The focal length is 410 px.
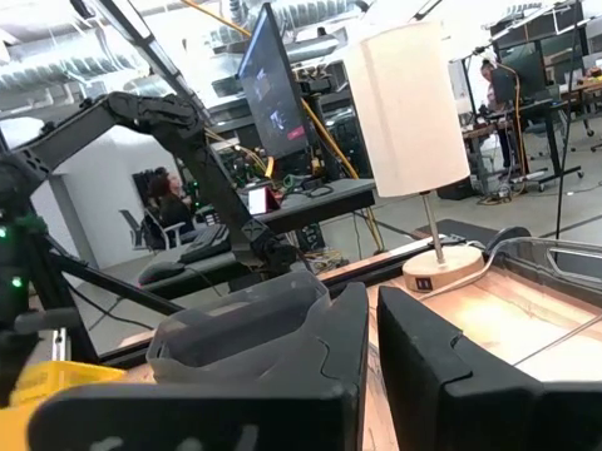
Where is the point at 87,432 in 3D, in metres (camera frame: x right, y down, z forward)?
(-0.019, 0.018, 0.037)

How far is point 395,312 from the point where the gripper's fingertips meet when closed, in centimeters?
2.0

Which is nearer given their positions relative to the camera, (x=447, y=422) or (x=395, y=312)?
(x=447, y=422)

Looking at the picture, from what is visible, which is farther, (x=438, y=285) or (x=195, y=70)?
(x=195, y=70)

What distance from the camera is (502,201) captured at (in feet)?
12.900

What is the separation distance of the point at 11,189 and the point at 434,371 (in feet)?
1.907

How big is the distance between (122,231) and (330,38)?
3480mm

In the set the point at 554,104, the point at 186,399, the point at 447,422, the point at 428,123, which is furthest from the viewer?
the point at 554,104

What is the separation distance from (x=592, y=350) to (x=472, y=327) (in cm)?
14.1

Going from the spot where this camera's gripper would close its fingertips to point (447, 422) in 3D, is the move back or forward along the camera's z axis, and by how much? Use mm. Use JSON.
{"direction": "back", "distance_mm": 47}

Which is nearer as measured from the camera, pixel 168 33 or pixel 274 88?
pixel 274 88

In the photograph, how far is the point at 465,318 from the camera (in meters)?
0.535

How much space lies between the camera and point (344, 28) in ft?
16.019

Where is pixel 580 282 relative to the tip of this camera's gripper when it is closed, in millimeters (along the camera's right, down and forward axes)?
(332, 53, 372)

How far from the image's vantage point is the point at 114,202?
514.3cm

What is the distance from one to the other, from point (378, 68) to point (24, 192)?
0.502 meters

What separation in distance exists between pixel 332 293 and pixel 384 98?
1.194ft

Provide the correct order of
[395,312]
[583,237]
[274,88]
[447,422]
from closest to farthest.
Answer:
[447,422] < [395,312] < [274,88] < [583,237]

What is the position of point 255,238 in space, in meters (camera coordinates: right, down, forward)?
(-0.080, 0.024, 0.745)

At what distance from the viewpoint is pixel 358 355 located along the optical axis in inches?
2.63

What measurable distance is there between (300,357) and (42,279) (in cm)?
79.4

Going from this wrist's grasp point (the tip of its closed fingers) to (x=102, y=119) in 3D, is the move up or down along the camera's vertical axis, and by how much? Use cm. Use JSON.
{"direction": "up", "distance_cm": 17.0}

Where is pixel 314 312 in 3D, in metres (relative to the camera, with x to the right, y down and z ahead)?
(0.015, 0.095, 0.443)

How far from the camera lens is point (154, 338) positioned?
19.42 inches

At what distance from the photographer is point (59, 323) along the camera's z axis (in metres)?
0.489

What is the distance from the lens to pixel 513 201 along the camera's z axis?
380.7 cm

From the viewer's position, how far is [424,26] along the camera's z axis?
58.4 centimetres
